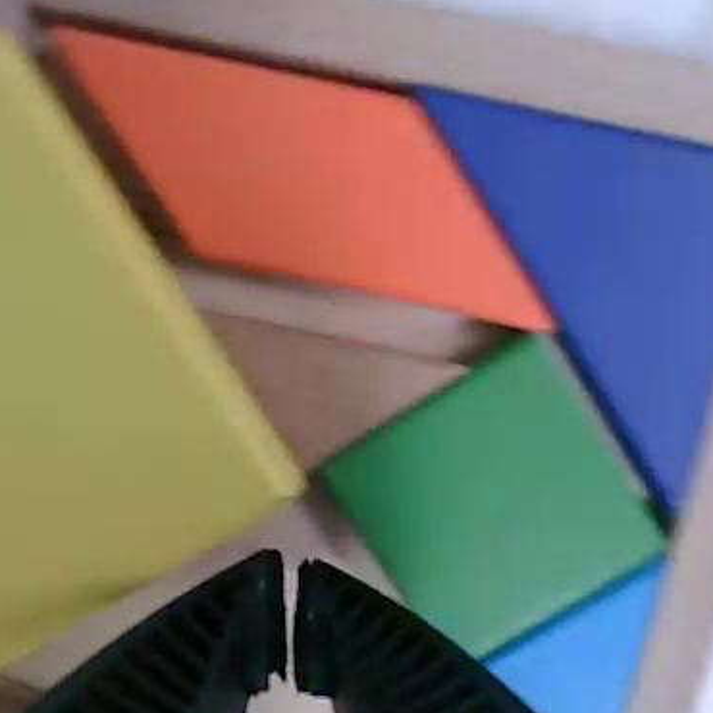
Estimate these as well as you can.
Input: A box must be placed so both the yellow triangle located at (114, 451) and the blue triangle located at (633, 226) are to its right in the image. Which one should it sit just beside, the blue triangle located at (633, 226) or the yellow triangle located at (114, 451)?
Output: the yellow triangle
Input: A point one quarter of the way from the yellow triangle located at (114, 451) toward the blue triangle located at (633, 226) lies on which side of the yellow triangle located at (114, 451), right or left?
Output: right
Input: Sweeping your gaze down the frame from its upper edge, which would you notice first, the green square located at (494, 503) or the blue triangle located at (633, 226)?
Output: the blue triangle
